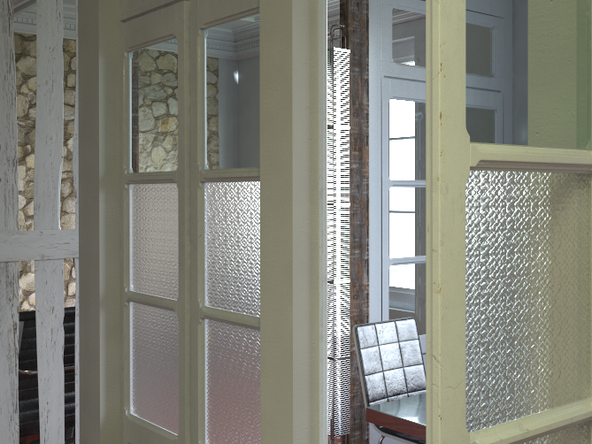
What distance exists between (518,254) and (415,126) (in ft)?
10.7

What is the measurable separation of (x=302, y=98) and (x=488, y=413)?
1.03 meters

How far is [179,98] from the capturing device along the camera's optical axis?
2547mm

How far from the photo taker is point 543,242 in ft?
4.24

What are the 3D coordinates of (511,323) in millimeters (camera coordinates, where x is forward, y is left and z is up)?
(1239, -335, -158)

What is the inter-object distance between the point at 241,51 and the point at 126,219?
34.8 inches

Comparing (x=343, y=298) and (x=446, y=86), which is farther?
(x=343, y=298)

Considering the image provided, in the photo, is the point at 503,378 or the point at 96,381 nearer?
the point at 503,378

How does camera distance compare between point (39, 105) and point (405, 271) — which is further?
point (405, 271)

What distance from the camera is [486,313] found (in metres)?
1.20

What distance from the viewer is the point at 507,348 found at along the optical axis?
1234 mm

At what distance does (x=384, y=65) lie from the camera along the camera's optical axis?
13.9 ft

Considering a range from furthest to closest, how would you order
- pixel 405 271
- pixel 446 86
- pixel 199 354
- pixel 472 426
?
pixel 405 271
pixel 199 354
pixel 472 426
pixel 446 86

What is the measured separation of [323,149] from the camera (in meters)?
2.04

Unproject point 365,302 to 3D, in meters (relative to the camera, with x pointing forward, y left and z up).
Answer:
(4.18, -0.37, -0.42)

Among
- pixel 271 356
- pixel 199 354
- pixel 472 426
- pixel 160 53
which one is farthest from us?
pixel 160 53

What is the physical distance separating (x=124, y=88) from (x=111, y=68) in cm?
9

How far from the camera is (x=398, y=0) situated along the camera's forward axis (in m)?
4.29

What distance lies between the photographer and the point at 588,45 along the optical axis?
136cm

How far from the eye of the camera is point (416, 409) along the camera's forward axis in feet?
10.6

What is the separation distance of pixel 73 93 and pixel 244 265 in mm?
4375

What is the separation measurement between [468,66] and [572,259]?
0.41 metres

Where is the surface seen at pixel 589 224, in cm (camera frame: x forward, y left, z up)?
(138, -51, 0)
